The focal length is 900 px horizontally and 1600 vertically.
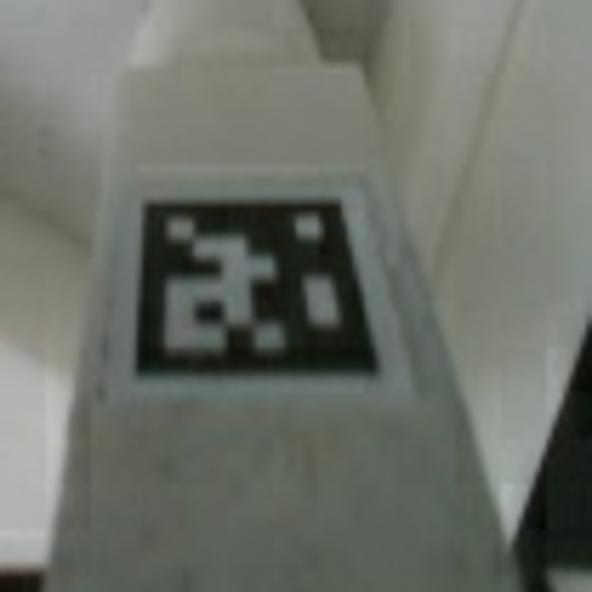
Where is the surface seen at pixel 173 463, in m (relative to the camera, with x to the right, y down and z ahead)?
(-0.009, 0.007, 0.068)

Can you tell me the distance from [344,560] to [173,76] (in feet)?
0.18

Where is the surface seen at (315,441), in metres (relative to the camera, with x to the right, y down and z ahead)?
(0.001, 0.006, 0.072)

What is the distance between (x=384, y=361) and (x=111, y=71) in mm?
73

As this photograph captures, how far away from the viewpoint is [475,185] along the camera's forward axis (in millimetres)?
121

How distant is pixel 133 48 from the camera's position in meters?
0.14

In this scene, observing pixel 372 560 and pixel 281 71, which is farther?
pixel 281 71

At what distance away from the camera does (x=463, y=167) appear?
121 millimetres

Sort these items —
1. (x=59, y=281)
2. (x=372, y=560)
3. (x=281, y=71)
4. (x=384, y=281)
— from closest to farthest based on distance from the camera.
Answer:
(x=372, y=560) < (x=384, y=281) < (x=281, y=71) < (x=59, y=281)

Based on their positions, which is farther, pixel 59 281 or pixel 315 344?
pixel 59 281

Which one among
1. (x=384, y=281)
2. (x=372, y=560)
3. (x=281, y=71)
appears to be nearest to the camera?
(x=372, y=560)

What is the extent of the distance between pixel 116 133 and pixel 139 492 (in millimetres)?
39

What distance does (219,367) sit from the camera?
76 mm

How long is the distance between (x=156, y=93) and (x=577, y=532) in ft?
0.33

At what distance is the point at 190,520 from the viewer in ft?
0.21

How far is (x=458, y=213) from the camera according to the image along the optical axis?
0.12 metres

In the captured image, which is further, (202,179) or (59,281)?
(59,281)

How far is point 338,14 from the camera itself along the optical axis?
13.9cm

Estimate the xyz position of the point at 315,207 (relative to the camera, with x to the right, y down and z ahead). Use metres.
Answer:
(0.002, -0.005, 0.093)

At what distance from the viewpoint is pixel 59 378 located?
124 millimetres

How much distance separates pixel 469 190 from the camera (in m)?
0.12
